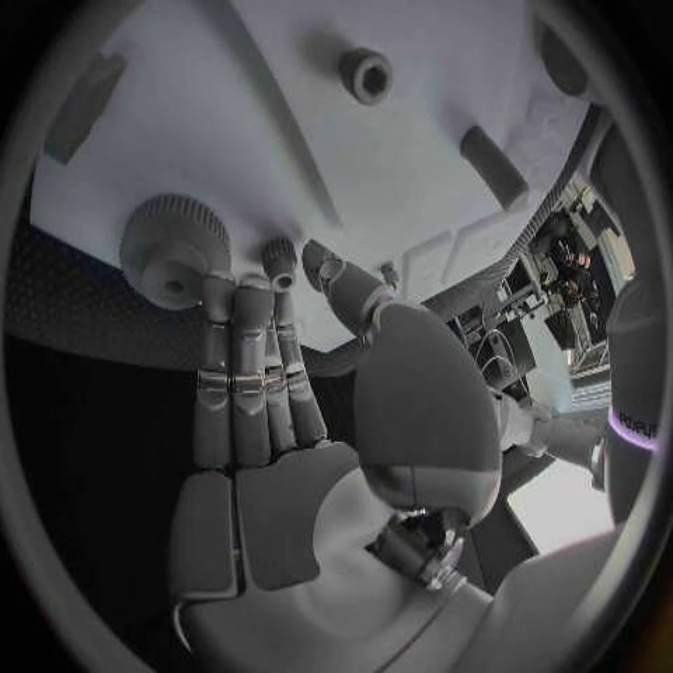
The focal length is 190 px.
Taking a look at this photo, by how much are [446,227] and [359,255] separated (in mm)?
87

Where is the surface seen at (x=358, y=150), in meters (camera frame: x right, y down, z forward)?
(0.011, -0.061, 0.063)

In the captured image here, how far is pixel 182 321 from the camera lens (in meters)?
0.137

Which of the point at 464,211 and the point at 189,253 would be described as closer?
the point at 189,253

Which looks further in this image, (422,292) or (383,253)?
(422,292)

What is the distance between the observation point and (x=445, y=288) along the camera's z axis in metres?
0.287

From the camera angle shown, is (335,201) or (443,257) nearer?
(335,201)

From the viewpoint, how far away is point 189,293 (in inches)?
3.31

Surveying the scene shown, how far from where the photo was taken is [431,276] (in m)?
0.218

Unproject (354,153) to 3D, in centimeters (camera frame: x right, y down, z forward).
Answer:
(0.9, -6.0, 6.4)

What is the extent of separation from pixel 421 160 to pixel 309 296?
0.417 ft

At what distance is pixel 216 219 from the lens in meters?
0.077

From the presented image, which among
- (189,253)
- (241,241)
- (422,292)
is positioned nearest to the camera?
(189,253)

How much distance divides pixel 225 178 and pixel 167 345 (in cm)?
16.6

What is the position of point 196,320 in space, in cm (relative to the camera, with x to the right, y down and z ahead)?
(-12.0, -1.1, 14.4)

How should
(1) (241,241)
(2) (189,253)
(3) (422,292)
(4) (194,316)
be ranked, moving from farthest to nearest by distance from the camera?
(3) (422,292), (4) (194,316), (1) (241,241), (2) (189,253)

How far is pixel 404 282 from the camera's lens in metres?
0.210

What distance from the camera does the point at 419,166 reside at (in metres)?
0.076

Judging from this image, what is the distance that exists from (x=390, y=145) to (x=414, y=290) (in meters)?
0.196

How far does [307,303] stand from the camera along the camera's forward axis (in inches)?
7.25

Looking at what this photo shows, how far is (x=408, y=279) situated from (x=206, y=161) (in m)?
0.201

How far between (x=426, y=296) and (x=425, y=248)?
0.484 feet

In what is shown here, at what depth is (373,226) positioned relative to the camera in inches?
4.63
